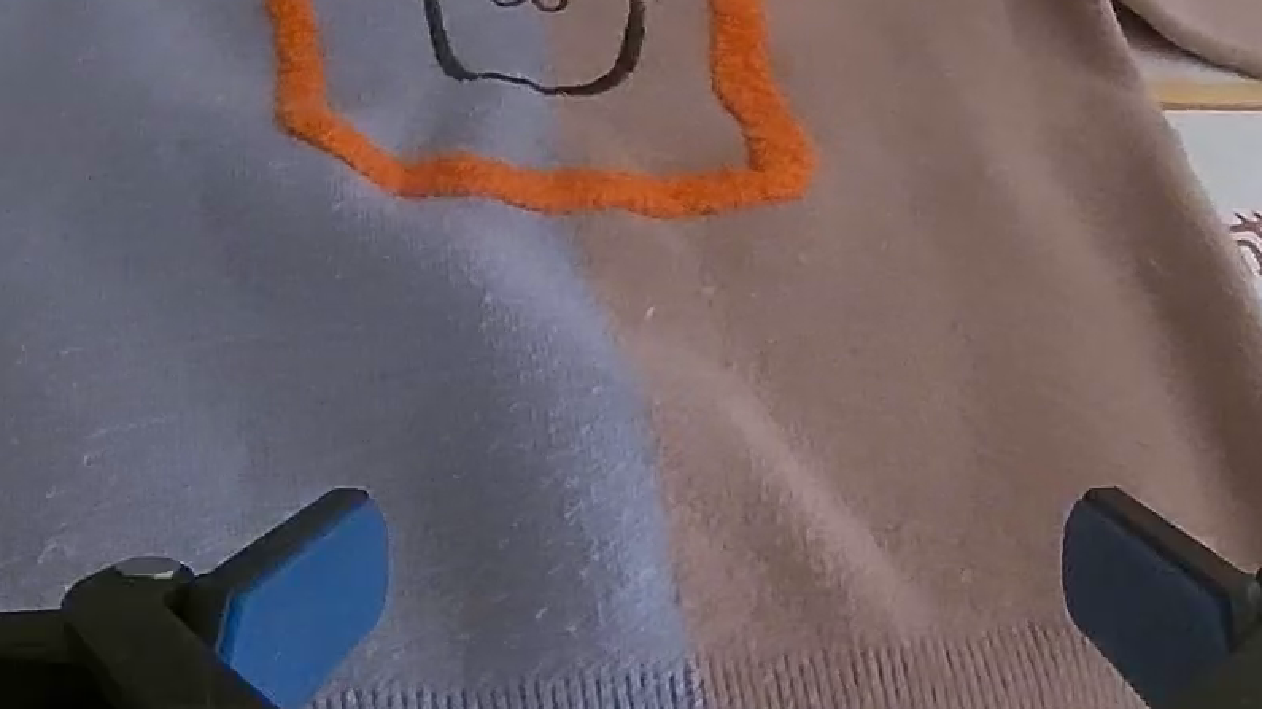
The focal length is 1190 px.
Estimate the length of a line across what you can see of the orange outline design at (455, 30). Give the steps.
True size ≈ 13.6 cm
Endpoints: (274, 30), (765, 30)
Apparent size = 765 - 274 = 491 px
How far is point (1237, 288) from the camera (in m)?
0.290
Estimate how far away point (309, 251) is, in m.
0.239
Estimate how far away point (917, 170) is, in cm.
30.5
